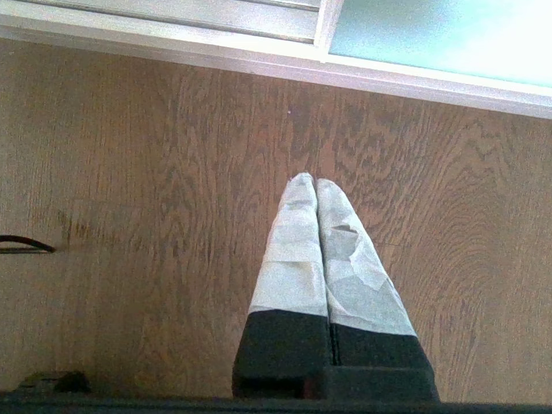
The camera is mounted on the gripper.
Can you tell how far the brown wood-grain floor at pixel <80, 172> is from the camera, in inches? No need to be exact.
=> about 22 in
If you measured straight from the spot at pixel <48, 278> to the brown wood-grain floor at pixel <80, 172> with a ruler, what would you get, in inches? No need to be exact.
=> about 7 in
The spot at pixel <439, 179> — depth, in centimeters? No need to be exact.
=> about 56 cm
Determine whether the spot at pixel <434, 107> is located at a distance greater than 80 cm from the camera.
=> nope
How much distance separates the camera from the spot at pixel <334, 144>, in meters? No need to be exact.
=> about 0.56 m
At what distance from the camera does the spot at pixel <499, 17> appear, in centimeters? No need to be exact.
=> about 32 cm
